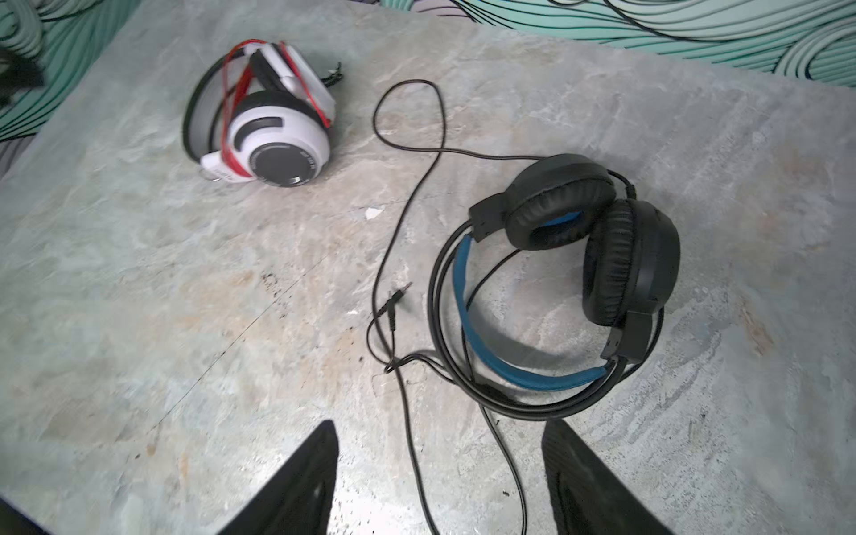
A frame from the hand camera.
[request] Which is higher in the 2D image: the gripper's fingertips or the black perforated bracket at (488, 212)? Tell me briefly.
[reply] The black perforated bracket at (488, 212) is higher in the 2D image.
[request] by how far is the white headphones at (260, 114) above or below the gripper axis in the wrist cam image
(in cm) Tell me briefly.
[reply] Move 7.7 cm up.
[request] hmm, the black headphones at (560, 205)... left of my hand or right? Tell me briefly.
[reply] It's right for the black headphones at (560, 205).
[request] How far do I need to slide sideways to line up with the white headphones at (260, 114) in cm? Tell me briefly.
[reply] 17.4 cm to the left or so.
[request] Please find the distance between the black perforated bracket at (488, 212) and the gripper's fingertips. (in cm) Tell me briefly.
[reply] It's 21.4 cm.
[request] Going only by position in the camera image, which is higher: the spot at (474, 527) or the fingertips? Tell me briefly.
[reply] The fingertips are higher in the camera image.
